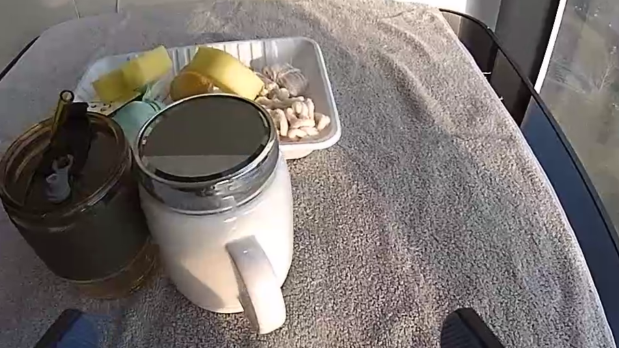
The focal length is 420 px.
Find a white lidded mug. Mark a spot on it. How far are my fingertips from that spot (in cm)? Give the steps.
Where the fingertips would meet: at (269, 308), depth ≈ 12.9 cm
White lidded mug: at (225, 223), depth ≈ 20.4 cm
Ahead = object depth − fingertip depth = 20.4 − 12.9 = 7.5 cm
Right of the fingertips ≈ -2.1 cm
Down from the fingertips ≈ -2.2 cm
Straight-line distance = √(ahead² + right² + down²) = √(7.5² + (-2.1)² + (-2.2)²) = 8.1 cm
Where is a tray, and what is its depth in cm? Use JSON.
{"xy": [318, 74], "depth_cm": 40.4}
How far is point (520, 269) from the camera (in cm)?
26.9
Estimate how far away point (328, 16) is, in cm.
56.7
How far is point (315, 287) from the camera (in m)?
0.276
